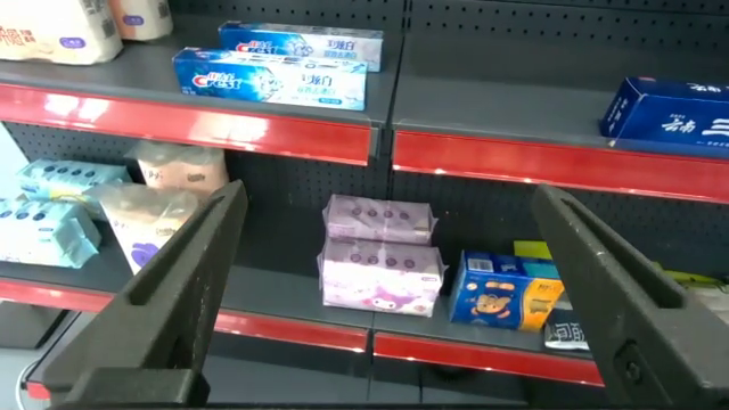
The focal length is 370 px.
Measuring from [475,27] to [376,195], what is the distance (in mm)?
370

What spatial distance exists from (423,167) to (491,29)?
1.077 feet

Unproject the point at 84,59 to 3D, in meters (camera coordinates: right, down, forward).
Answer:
(-0.329, -0.185, 0.439)

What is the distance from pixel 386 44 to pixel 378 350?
49.7cm

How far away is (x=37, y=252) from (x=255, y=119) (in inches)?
24.22

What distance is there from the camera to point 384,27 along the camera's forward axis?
580mm

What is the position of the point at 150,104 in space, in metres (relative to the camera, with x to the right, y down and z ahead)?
(-0.219, -0.115, 0.385)

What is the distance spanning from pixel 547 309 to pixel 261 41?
58.8 cm

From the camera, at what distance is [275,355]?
3.290ft

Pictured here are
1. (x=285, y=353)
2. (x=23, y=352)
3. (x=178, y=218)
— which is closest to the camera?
(x=178, y=218)

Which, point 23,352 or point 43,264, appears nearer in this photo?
point 43,264

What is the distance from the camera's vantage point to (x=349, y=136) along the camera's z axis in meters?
0.373

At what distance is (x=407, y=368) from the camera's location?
3.218ft

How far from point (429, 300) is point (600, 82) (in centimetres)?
40.2

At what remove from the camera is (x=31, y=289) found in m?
0.702

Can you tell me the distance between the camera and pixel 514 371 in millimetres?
638

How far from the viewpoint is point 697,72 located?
504 millimetres

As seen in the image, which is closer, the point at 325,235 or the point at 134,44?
the point at 134,44

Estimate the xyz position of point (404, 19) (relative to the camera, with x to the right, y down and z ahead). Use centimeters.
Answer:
(6.8, -30.1, 56.8)

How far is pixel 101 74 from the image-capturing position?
418mm

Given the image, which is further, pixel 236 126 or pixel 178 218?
pixel 178 218

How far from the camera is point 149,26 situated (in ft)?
1.621

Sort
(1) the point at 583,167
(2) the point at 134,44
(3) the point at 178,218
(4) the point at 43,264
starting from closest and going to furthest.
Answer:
(1) the point at 583,167 < (2) the point at 134,44 < (3) the point at 178,218 < (4) the point at 43,264
